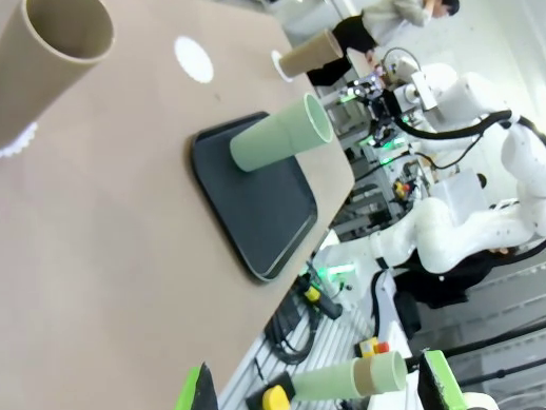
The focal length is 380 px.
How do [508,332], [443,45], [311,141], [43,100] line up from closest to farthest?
[43,100]
[311,141]
[508,332]
[443,45]

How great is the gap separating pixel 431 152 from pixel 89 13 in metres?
2.397

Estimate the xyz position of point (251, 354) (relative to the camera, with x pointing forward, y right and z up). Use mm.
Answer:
(728, -46, -298)

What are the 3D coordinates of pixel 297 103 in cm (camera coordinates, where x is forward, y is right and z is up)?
(58.0, 3.7, 15.7)

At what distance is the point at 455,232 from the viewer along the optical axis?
932mm

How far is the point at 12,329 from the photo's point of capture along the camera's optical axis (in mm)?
265

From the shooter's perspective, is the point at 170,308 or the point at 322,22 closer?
the point at 170,308

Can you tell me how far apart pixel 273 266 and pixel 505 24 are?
5.248 metres

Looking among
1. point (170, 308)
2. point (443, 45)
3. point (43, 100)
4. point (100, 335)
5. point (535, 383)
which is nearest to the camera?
point (43, 100)

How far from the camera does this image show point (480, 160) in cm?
450.9

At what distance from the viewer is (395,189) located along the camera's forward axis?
2.392 metres

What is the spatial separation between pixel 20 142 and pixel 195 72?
1.239ft

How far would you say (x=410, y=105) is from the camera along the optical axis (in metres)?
0.735

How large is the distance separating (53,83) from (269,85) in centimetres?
70.2

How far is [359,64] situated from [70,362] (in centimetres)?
233.8

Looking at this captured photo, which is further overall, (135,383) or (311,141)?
(311,141)

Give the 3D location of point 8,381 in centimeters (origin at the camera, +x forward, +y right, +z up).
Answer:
(24.3, -22.5, -14.1)

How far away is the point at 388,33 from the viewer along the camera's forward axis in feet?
8.065

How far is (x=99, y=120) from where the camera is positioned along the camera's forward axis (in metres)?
0.431

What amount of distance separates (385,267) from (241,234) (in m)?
0.630

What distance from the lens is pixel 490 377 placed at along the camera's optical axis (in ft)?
3.981

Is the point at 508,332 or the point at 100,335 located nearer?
the point at 100,335

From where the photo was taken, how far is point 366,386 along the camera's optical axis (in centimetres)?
69.8
